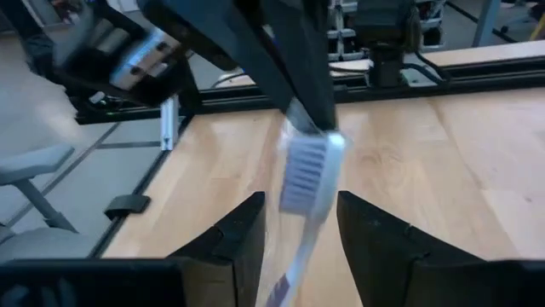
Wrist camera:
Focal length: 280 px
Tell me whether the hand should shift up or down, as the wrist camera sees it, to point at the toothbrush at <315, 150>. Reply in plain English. In the camera picture, the vertical way to aim at the toothbrush at <315, 150> is up.
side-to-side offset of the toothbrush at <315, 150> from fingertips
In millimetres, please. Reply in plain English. Laterally, the toothbrush at <315, 150> lies away from the gripper tips by 2 millimeters right.
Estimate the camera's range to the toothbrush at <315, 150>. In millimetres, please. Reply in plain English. The toothbrush at <315, 150> lies at roughly 84 millimeters from the camera.
